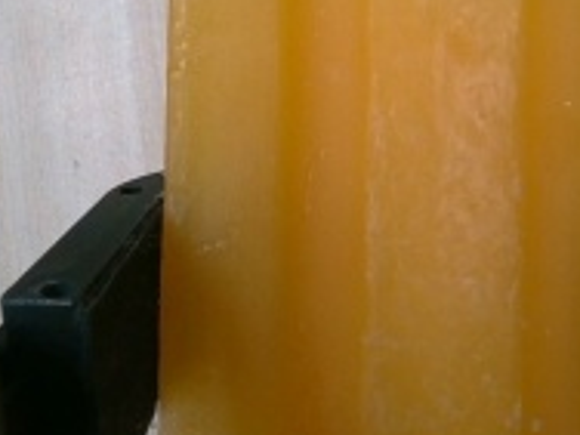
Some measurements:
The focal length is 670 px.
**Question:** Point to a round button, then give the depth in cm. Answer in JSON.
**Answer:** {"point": null, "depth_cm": null}

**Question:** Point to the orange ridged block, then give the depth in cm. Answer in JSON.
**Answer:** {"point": [442, 192], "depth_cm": 7.5}

